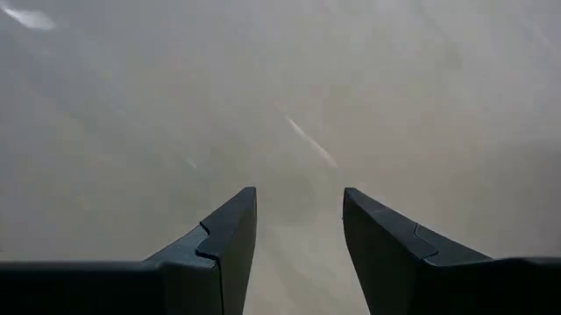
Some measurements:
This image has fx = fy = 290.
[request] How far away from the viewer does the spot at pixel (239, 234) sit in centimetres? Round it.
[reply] 7cm
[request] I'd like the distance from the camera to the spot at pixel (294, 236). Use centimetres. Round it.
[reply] 19cm
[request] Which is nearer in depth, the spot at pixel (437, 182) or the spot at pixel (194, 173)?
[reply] The spot at pixel (194, 173)
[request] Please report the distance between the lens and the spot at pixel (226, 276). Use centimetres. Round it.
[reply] 6cm
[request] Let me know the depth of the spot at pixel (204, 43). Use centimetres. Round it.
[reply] 18cm
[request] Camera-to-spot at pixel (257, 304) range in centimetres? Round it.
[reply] 18cm
